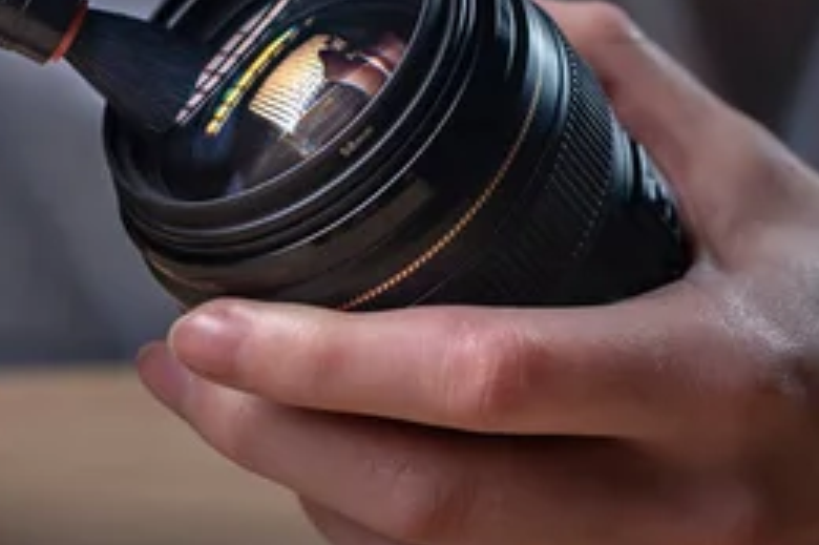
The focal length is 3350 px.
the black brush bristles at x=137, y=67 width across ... 1.5 centimetres
